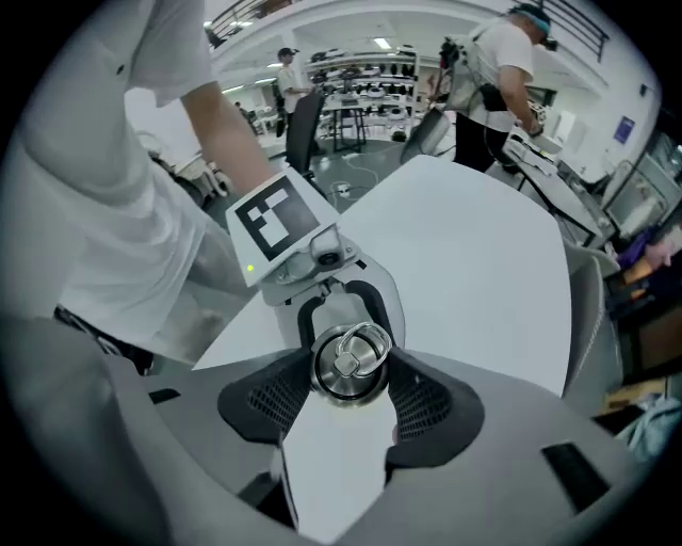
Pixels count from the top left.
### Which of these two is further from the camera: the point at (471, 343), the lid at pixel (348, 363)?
The point at (471, 343) is farther.

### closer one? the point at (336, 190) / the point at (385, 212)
The point at (385, 212) is closer to the camera.

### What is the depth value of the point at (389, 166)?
Its depth is about 197.8 centimetres.

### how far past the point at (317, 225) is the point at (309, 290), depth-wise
Around 2.2 centimetres, I think.

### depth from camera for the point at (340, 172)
I'd say 200.6 centimetres.

